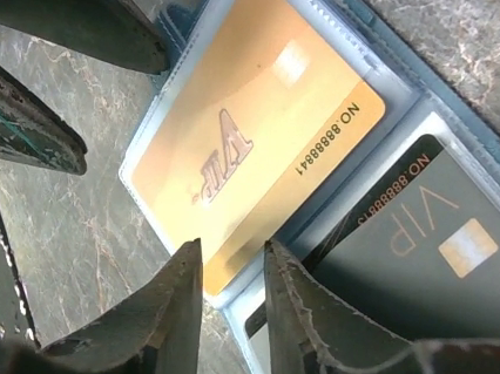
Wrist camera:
Where does the gold credit card at (276, 109) sit, left or right, with respect to the gripper? right
Can you confirm the dark grey card at (436, 267) lies to the right of the end effector? yes
How far is the gold credit card at (276, 109) from where the picture was taken, in millimeters? A rough figure will do. 136 mm
